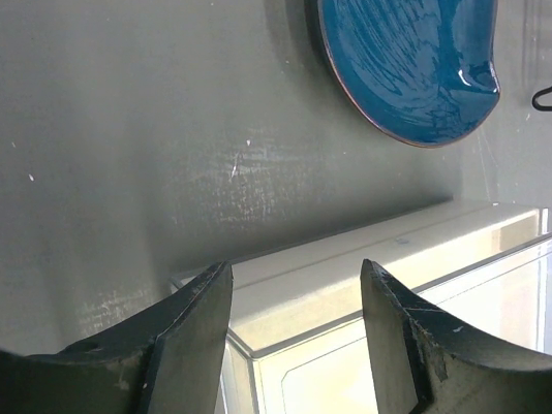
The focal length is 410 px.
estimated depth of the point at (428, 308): 0.10 m
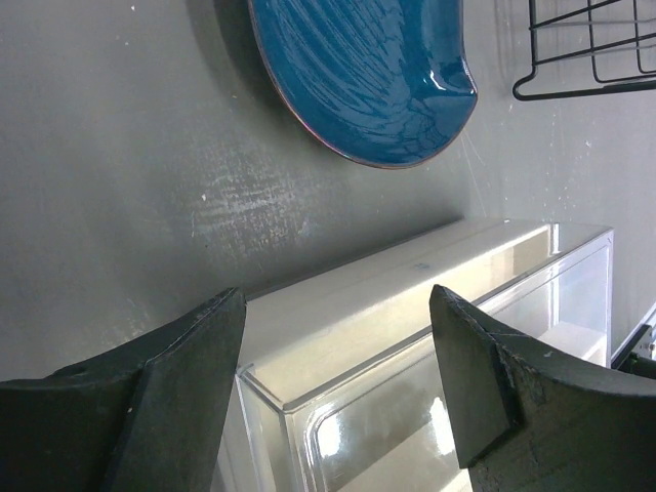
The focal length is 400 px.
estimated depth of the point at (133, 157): 0.17 m
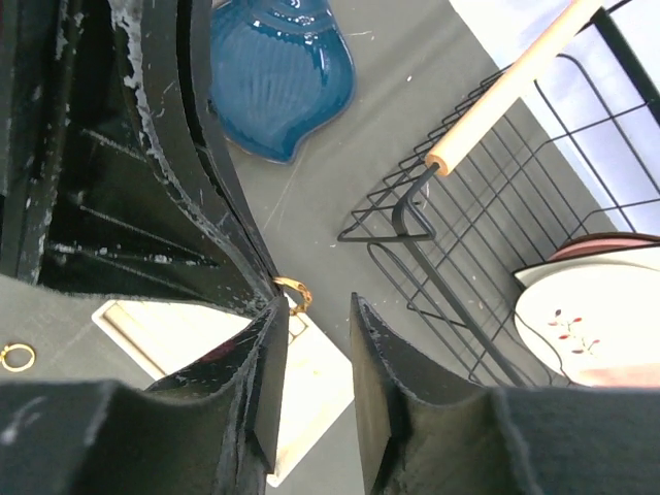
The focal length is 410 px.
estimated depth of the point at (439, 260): 0.48 m
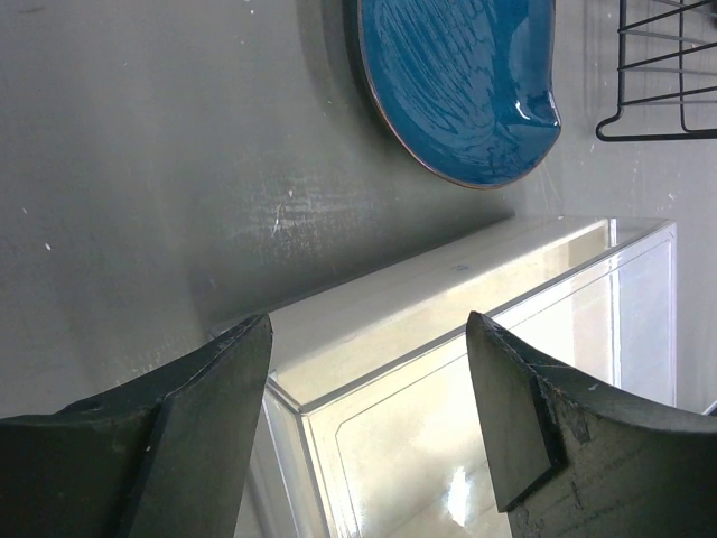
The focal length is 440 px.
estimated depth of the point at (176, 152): 0.19 m
